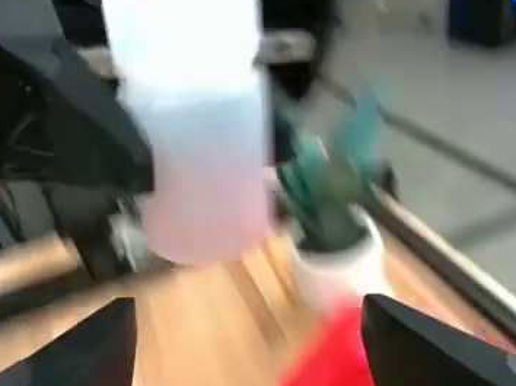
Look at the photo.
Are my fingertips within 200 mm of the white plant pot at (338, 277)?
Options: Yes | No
No
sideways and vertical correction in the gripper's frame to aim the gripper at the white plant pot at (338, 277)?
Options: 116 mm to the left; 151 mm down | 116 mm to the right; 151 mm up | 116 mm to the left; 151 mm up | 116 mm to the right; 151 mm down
116 mm to the right; 151 mm down
